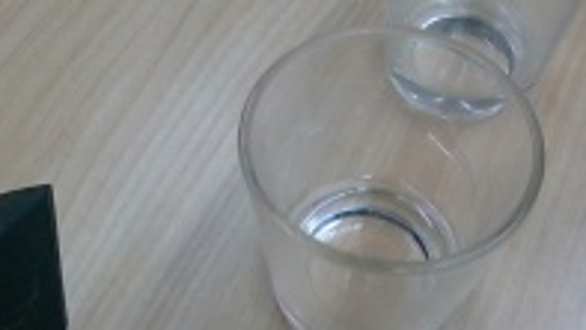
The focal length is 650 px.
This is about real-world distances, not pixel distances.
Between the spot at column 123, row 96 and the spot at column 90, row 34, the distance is 4.2 centimeters.
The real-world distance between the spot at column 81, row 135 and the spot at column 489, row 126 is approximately 16.5 centimeters.
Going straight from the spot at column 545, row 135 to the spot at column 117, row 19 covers 19.4 centimeters.
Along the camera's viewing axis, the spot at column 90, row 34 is 29.6 centimeters out.
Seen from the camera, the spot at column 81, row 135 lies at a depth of 26.4 centimeters.
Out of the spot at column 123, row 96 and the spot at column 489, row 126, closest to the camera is the spot at column 489, row 126.
